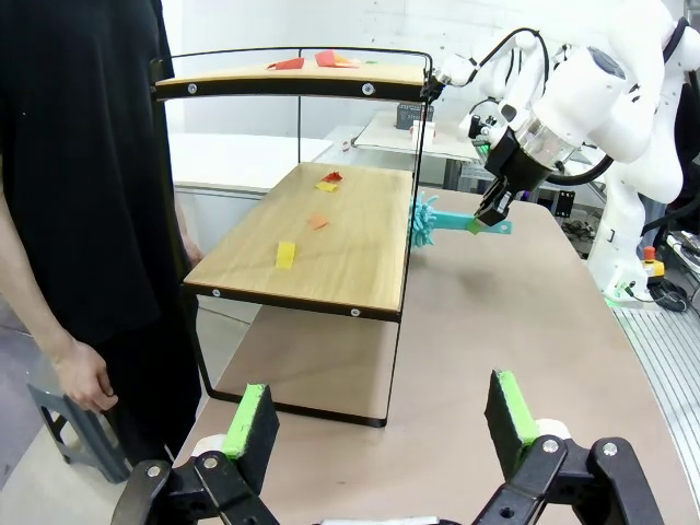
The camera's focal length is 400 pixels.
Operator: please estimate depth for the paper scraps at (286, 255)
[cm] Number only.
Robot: 38.3
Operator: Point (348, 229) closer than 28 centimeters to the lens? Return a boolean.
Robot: False
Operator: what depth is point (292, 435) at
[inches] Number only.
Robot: 15.4
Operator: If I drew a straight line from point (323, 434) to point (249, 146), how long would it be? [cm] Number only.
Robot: 123.8
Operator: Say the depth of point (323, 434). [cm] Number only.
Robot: 39.5
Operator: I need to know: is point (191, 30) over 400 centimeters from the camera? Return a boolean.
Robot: False
